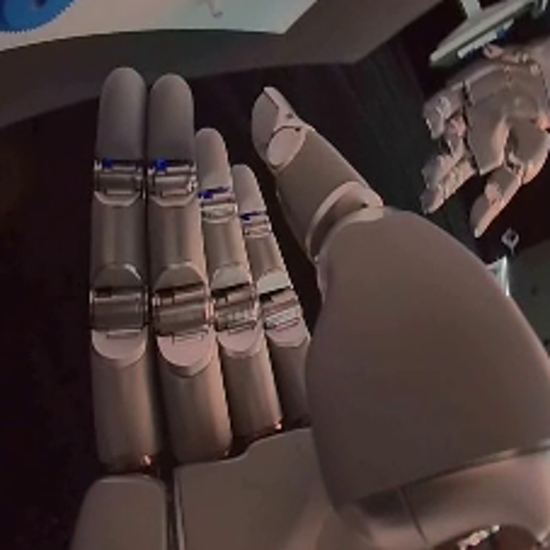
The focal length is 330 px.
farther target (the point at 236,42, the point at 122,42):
The point at 236,42.
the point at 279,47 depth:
42.6 centimeters.
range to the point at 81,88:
24.4 centimeters.
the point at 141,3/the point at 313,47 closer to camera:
The point at 141,3.
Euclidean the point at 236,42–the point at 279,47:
10.8 centimeters.
